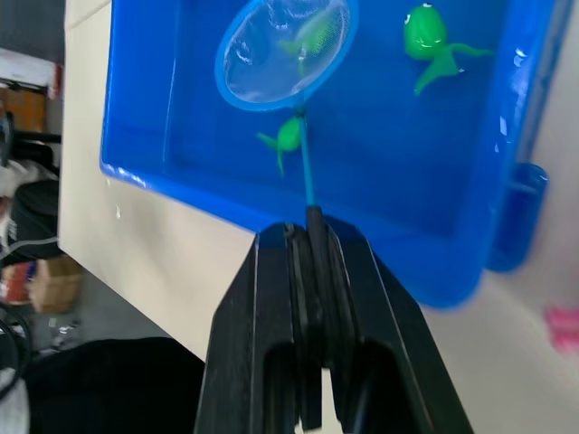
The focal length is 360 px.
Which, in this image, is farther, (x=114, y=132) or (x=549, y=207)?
(x=114, y=132)

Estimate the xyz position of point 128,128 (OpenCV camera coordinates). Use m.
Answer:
(-0.125, -0.066, 0.274)

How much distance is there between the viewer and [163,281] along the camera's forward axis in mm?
424

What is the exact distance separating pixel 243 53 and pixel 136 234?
0.36 metres

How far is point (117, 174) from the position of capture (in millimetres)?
273

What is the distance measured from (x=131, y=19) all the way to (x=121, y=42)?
0.02 metres

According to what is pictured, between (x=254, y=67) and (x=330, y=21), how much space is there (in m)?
0.04

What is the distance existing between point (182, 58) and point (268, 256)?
269mm

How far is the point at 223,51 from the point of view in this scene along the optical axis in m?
0.19

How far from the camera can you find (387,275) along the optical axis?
0.07m

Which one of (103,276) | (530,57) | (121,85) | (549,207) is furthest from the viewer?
(103,276)

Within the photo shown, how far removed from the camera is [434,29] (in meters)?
0.16

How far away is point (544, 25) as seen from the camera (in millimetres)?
97

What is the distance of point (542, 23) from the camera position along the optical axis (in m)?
0.10

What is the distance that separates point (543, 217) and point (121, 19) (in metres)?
0.29

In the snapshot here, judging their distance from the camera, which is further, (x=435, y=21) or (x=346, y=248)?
(x=435, y=21)

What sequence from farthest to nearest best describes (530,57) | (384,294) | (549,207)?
1. (549,207)
2. (530,57)
3. (384,294)

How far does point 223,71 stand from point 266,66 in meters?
0.02

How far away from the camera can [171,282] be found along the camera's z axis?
0.41 meters

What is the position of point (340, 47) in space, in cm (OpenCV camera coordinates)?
(2.4, -7.7, 16.2)

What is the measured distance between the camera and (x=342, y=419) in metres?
0.07

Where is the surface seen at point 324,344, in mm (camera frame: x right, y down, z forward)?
(6, 23, 62)
